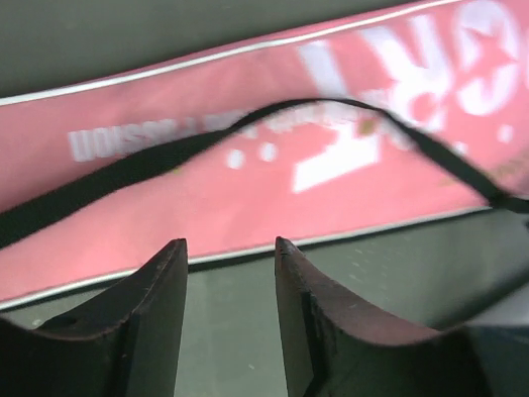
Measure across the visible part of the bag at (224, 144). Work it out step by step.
Real size ≈ 13.1 cm
Edge pixels: (207, 52), (244, 253)
Size in pixels = √((244 − 207)² + (253 − 52)²) = 204 px
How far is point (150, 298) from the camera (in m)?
0.089
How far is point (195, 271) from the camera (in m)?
0.271
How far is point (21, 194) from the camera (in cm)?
19.9
